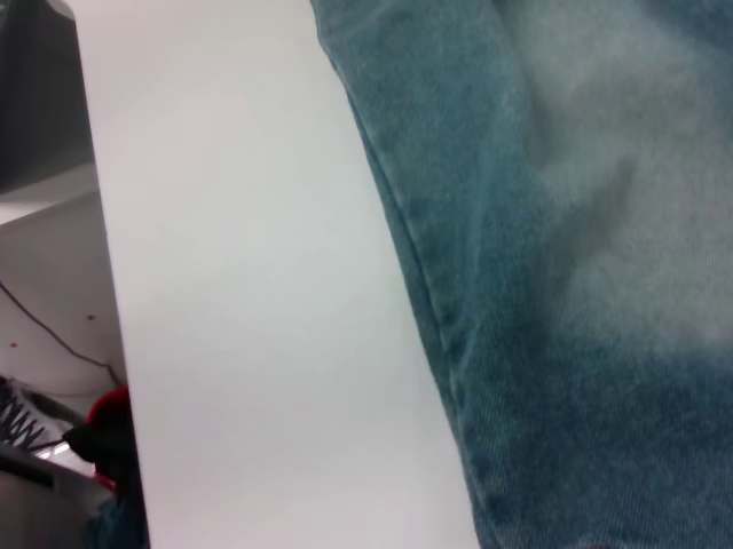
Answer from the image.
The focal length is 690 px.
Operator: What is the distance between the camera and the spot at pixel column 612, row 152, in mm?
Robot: 260 mm.
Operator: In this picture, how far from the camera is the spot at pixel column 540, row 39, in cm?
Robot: 30 cm.
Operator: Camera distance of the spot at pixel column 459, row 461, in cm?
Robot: 22 cm.
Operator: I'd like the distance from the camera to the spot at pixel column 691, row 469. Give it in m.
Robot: 0.20 m.
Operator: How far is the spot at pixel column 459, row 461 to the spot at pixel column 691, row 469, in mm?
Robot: 68 mm.
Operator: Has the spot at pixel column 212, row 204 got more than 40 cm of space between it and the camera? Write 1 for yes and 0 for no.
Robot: 0
